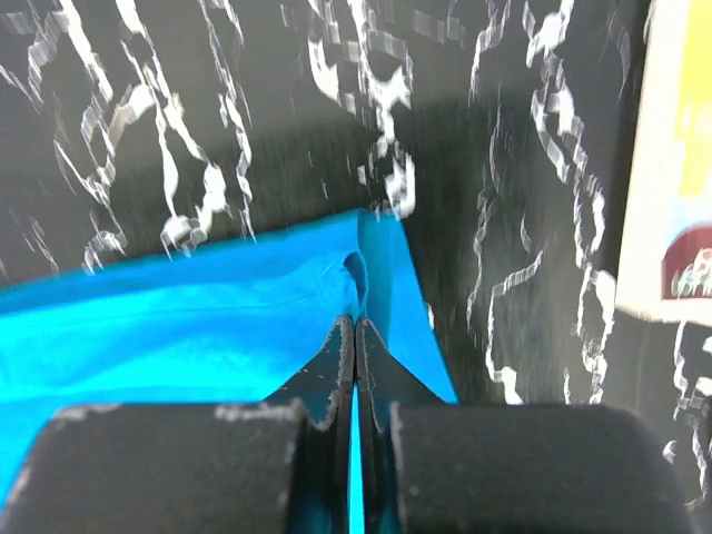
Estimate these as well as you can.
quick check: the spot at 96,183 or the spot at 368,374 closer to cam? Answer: the spot at 368,374
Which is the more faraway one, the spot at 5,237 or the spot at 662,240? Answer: the spot at 5,237
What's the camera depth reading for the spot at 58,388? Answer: around 0.281 m
